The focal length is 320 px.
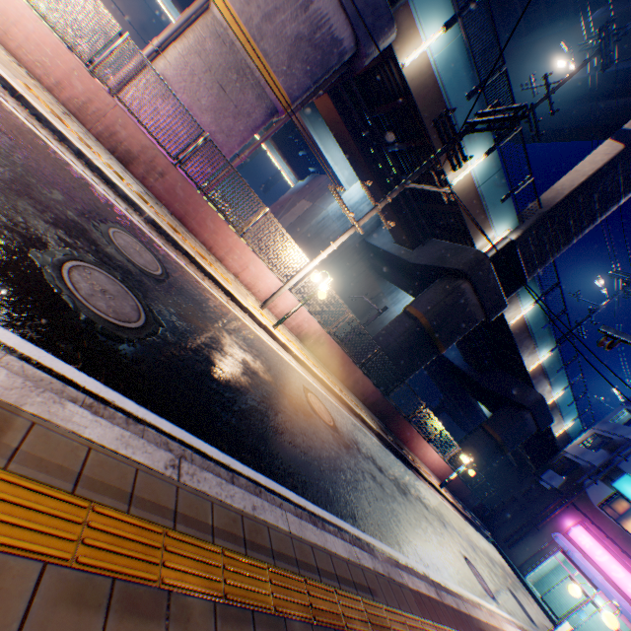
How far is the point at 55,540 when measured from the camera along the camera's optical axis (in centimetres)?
151

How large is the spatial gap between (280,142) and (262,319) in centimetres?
2559

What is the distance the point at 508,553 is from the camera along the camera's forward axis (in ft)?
71.9

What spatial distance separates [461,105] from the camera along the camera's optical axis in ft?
41.4

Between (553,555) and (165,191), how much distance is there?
3029cm

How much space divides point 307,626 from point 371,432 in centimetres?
1061

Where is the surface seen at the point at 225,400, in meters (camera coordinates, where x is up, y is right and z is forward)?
(-1.19, -1.26, 4.40)

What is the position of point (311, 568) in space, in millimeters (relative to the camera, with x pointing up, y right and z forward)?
(-2394, -42, 2986)

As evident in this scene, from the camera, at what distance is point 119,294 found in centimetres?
407

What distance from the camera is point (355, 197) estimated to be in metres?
22.0

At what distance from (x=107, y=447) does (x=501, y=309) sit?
19.0 metres

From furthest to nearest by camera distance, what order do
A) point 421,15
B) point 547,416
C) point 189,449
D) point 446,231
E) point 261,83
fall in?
point 547,416, point 446,231, point 421,15, point 261,83, point 189,449

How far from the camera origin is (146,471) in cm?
222

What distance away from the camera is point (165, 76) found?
9.02 m

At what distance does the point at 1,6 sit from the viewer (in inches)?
257

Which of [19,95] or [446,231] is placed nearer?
[19,95]

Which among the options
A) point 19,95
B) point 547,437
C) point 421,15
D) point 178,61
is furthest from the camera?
point 547,437

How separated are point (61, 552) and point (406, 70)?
14909 millimetres

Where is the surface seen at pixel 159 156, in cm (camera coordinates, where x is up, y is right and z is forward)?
(424, -416, 841)

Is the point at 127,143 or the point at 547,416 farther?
the point at 547,416

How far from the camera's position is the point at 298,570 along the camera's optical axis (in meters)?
2.81

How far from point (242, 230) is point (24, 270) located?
7.21 meters

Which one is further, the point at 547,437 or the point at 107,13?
the point at 547,437
